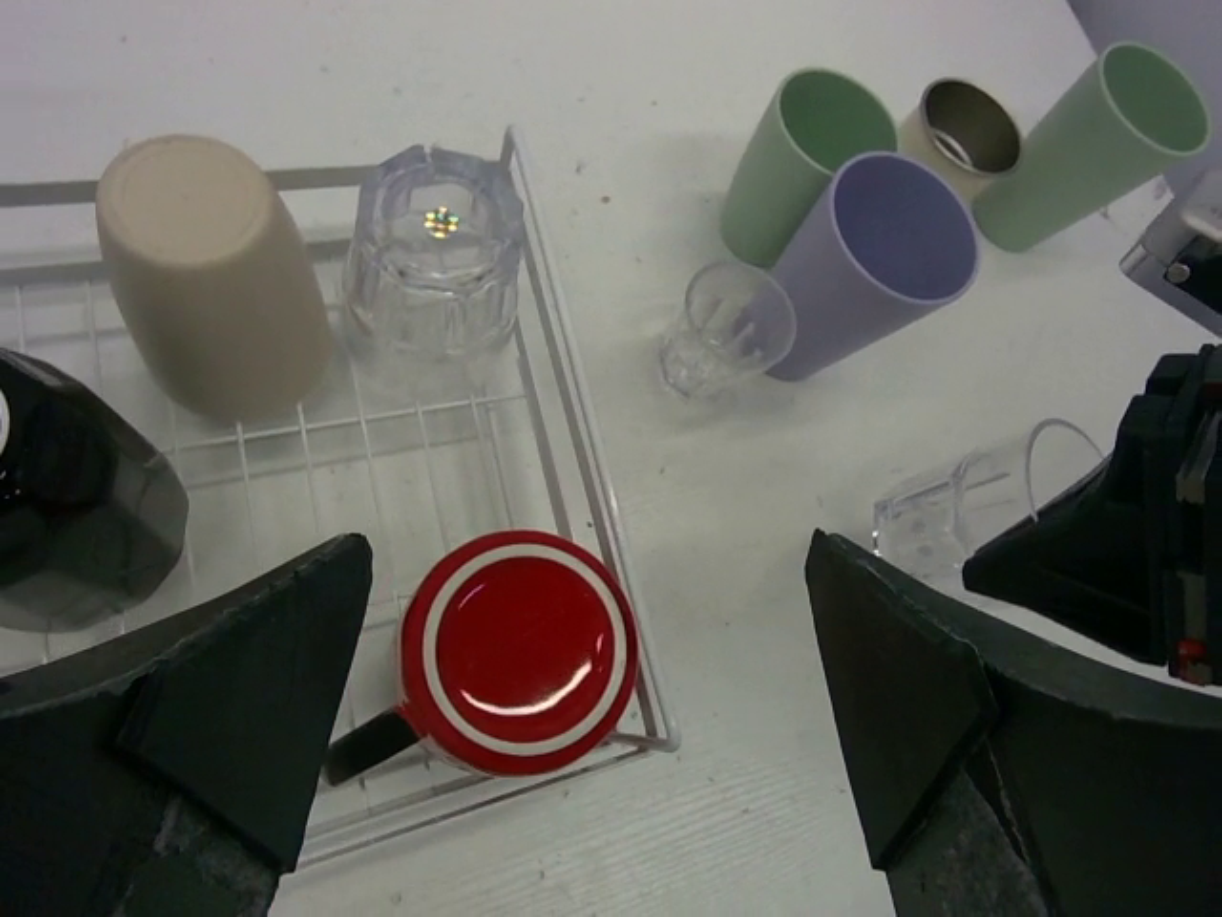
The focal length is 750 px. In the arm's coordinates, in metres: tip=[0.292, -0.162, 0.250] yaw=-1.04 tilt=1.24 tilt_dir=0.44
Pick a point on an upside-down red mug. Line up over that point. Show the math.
Upside-down red mug: at (520, 650)
Going straight down, the gripper lands at: (505, 658)
Error right in the picture: about 0.004 m
Error up in the picture: about 0.002 m
Picture right, in the arm's axes = (cos(yaw), sin(yaw)) = (cos(-1.04), sin(-1.04)) = (0.506, -0.862)
Picture up, in the arm's axes = (-sin(yaw), cos(yaw)) = (0.862, 0.506)
Move = error right * picture right + error up * picture up = 0.004 * (0.506, -0.862) + 0.002 * (0.862, 0.506) = (0.004, -0.002) m
Target = tip + move = (0.292, -0.162) + (0.004, -0.002) = (0.296, -0.164) m
Distance to move = sqrt(0.004^2 + (-0.002)^2) = 0.004 m
Lined up to begin with (within 0.02 m)? 0.004 < 0.02, so yes
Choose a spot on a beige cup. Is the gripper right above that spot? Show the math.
Beige cup: at (210, 268)
Going straight down, the gripper lands at: (505, 658)
Error right in the picture: about -0.106 m
Error up in the picture: about 0.114 m
Picture right, in the arm's axes = (cos(yaw), sin(yaw)) = (cos(-1.04), sin(-1.04)) = (0.506, -0.862)
Picture up, in the arm's axes = (-sin(yaw), cos(yaw)) = (0.862, 0.506)
Move = error right * picture right + error up * picture up = -0.106 * (0.506, -0.862) + 0.114 * (0.862, 0.506) = (0.045, 0.149) m
Target = tip + move = (0.292, -0.162) + (0.045, 0.149) = (0.337, -0.013) m
Distance to move = sqrt(0.045^2 + 0.149^2) = 0.156 m
Lined up (within 0.02 m)? 0.156 >= 0.02, so no
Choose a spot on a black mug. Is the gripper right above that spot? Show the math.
Black mug: at (77, 497)
Going straight down, the gripper lands at: (505, 658)
Error right in the picture: about -0.131 m
Error up in the picture: about 0.040 m
Picture right, in the arm's axes = (cos(yaw), sin(yaw)) = (cos(-1.04), sin(-1.04)) = (0.506, -0.862)
Picture up, in the arm's axes = (-sin(yaw), cos(yaw)) = (0.862, 0.506)
Move = error right * picture right + error up * picture up = -0.131 * (0.506, -0.862) + 0.040 * (0.862, 0.506) = (-0.032, 0.133) m
Target = tip + move = (0.292, -0.162) + (-0.032, 0.133) = (0.260, -0.029) m
Distance to move = sqrt((-0.032)^2 + 0.133^2) = 0.137 m
Lined up (within 0.02 m)? 0.137 >= 0.02, so no
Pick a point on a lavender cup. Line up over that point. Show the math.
Lavender cup: at (888, 258)
Going straight down, the gripper lands at: (505, 658)
Error right in the picture: about 0.207 m
Error up in the picture: about 0.232 m
Picture right, in the arm's axes = (cos(yaw), sin(yaw)) = (cos(-1.04), sin(-1.04)) = (0.506, -0.862)
Picture up, in the arm's axes = (-sin(yaw), cos(yaw)) = (0.862, 0.506)
Move = error right * picture right + error up * picture up = 0.207 * (0.506, -0.862) + 0.232 * (0.862, 0.506) = (0.305, -0.061) m
Target = tip + move = (0.292, -0.162) + (0.305, -0.061) = (0.597, -0.223) m
Distance to move = sqrt(0.305^2 + (-0.061)^2) = 0.311 m
Lined up to begin with (within 0.02 m)? 0.311 >= 0.02, so no
